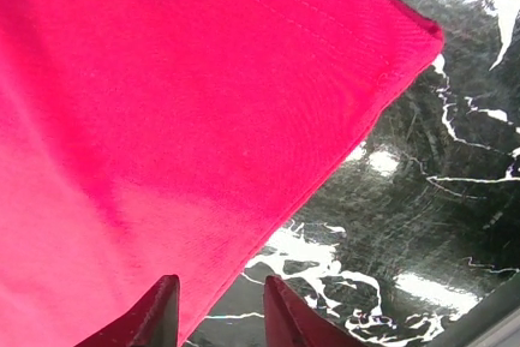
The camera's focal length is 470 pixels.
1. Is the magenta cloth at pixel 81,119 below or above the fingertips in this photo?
above
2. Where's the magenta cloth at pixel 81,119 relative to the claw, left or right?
left
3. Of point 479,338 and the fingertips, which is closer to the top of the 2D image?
the fingertips
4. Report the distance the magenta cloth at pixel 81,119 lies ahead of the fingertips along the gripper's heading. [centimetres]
6.0
